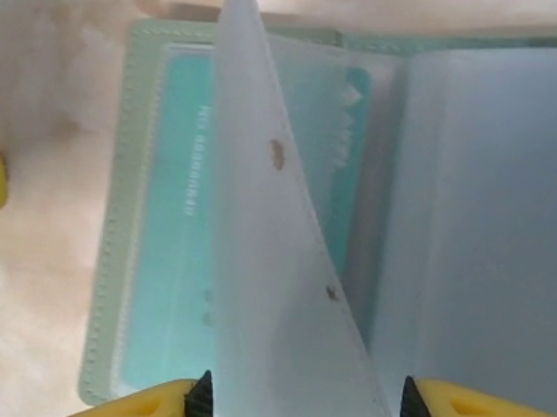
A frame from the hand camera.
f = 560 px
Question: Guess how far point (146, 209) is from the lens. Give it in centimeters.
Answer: approx. 15.0 centimeters

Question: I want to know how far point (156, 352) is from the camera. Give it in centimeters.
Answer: approx. 14.6 centimeters

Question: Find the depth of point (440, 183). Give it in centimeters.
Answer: approx. 11.6 centimeters

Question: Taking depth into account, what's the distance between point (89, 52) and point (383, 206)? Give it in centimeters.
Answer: approx. 10.9 centimeters

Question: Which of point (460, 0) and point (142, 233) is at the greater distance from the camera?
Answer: point (142, 233)

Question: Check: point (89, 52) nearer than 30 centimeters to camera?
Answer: yes

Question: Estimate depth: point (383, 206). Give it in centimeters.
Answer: approx. 12.3 centimeters

